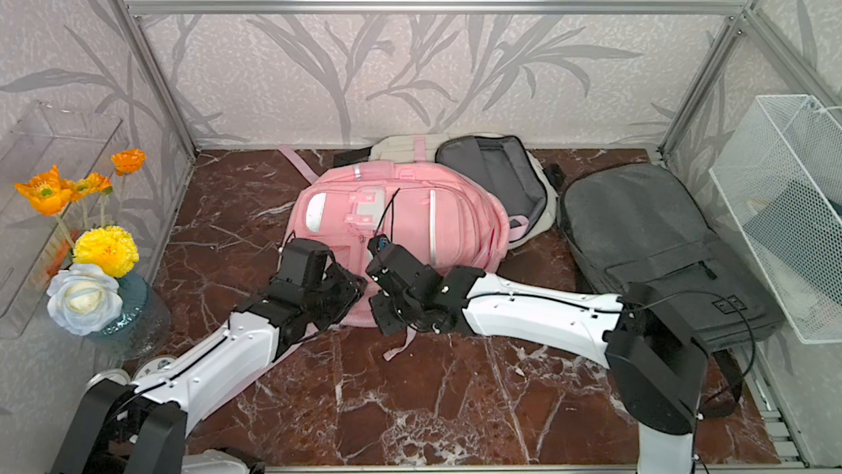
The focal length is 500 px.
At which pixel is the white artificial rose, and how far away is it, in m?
(97, 303), 0.613 m
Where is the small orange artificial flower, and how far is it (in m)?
(125, 162), 0.750 m
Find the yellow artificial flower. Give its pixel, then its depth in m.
(113, 249), 0.681 m
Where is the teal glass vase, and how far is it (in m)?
(132, 337), 0.886 m
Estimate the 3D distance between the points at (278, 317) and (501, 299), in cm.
27.5
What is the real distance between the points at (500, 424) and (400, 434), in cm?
16.6
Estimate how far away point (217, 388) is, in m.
0.520
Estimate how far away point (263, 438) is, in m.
0.817
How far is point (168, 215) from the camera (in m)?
1.165
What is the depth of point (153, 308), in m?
0.967
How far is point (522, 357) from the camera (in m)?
0.900
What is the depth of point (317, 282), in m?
0.713
